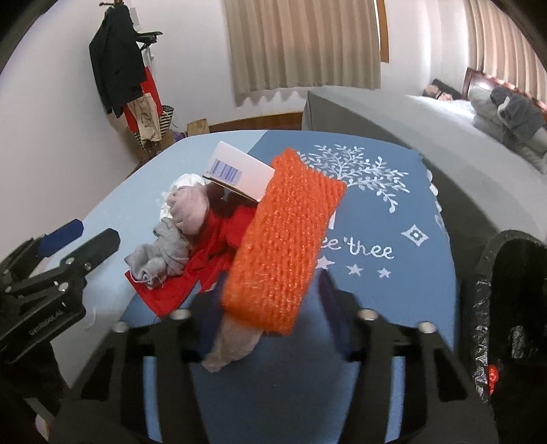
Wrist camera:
How much is the distance from the surface at (248, 125) to the surface at (184, 327) (inches)? Digits only.
=> 85.8
distance from camera to the surface at (270, 272) (inches)? Digits only.
=> 4.6
Can you tell how far the surface at (126, 224) is from the camera (inches)? Digits only.
=> 10.1
How far away does the surface at (248, 125) sit from the point where this was shot (inches)? Digits only.
=> 77.3
I need to know which of the surface at (208, 305) and the surface at (212, 393) is farther from the camera.
=> surface at (212, 393)
